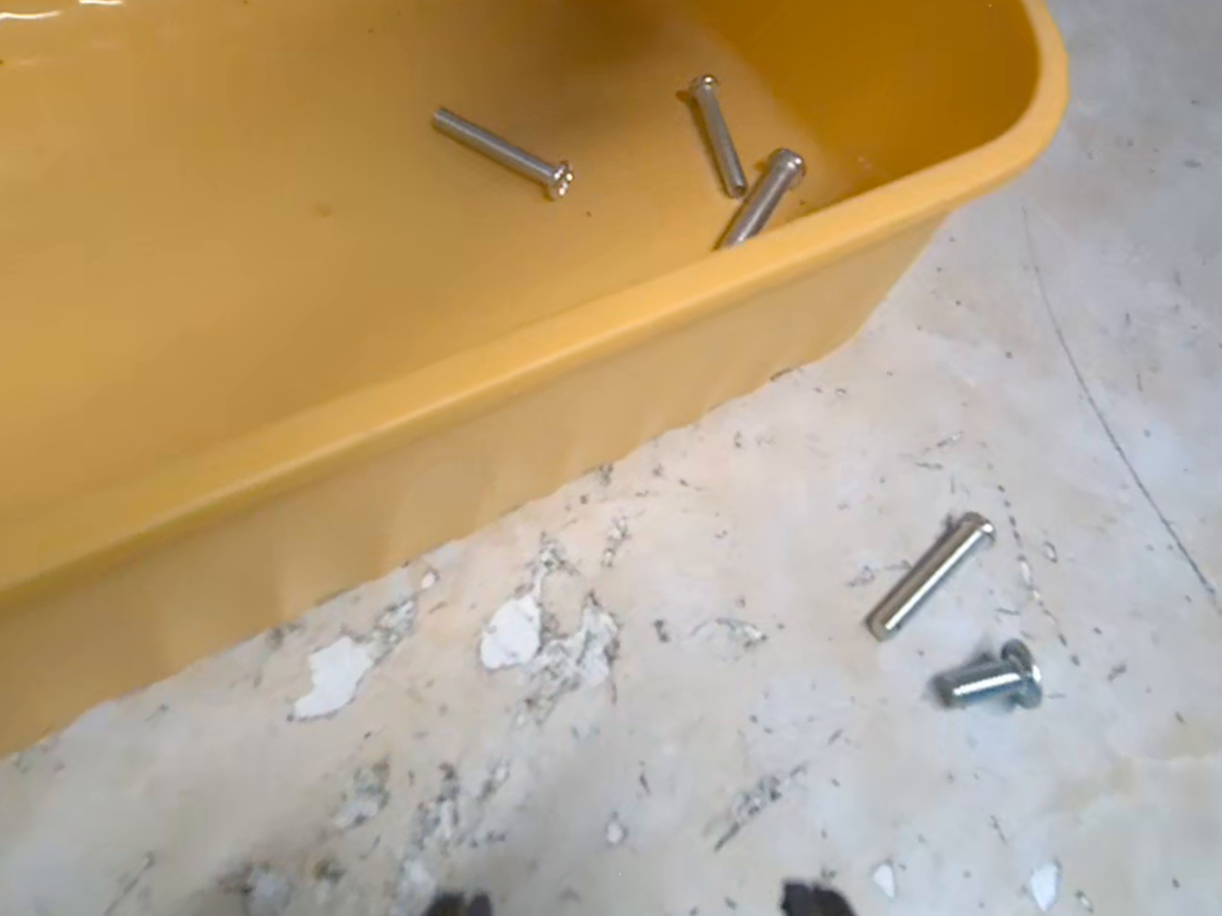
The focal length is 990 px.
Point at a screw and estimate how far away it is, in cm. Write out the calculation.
Position in the image: (457, 127)
Opposite edges: (440, 109), (569, 187)
Size in the image = √((569 − 440)² + (187 − 109)²) = 151 px
Actual size ≈ 3.2 cm
Distance from the camera = focal length × actual size ÷ size in the image = 990 × 3.2 ÷ 151 = 21.0 cm
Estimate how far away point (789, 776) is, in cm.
16.3
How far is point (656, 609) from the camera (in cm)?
17.3
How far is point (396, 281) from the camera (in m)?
0.193
